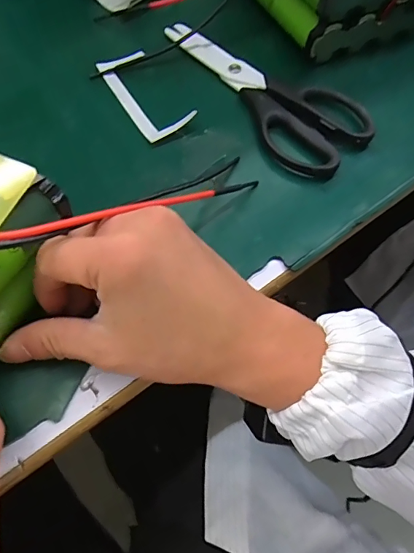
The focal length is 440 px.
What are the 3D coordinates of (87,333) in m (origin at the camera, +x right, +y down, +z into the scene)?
(-0.057, 0.027, 0.210)

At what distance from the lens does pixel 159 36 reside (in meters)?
0.371

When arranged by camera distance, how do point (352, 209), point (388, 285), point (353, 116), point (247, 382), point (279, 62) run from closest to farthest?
point (247, 382), point (352, 209), point (353, 116), point (279, 62), point (388, 285)

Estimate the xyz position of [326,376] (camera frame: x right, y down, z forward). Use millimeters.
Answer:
(56, 47, 207)

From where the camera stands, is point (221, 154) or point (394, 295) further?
point (394, 295)

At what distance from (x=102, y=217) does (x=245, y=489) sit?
0.273m

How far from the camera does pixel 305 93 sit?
34.2 centimetres

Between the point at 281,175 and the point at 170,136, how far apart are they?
8.5cm

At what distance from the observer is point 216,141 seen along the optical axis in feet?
1.059

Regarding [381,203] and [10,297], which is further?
[381,203]

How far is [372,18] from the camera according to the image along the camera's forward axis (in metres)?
0.354

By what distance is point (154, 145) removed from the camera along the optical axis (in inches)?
12.41

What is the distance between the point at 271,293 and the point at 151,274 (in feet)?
0.363

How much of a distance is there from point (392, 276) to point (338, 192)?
12.71 inches

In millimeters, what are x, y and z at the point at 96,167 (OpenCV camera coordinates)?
(-76, -75, 305)

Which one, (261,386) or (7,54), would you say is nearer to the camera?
(261,386)

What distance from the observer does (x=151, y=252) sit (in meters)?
0.187

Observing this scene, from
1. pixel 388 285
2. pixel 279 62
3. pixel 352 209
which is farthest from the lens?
pixel 388 285

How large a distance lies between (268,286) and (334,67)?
22.5 cm

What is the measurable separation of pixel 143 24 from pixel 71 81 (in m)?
0.091

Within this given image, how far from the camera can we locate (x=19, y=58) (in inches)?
13.68

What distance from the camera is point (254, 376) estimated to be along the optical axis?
8.19 inches

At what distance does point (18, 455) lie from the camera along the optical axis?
0.218 metres
